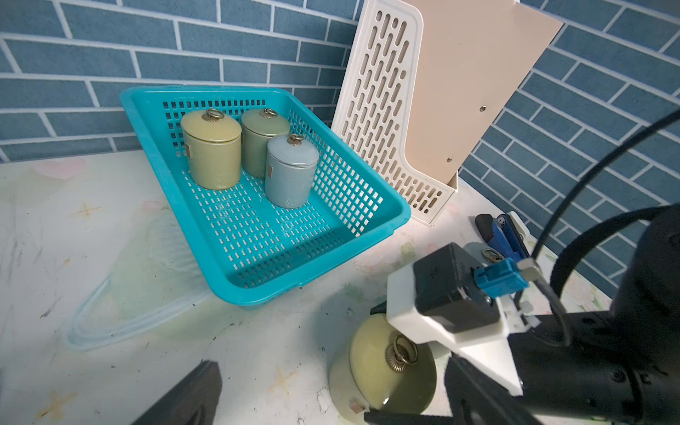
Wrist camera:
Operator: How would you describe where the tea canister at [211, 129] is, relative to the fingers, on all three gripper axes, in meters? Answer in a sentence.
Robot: The move is 0.171m left, 0.052m up and 0.293m forward.
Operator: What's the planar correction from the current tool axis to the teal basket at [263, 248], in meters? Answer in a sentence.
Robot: To line the gripper up with the teal basket at [263, 248] in its own frame, it should move 0.101m left and 0.096m down.
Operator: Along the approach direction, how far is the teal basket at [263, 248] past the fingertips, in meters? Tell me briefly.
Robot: Approx. 0.233m.
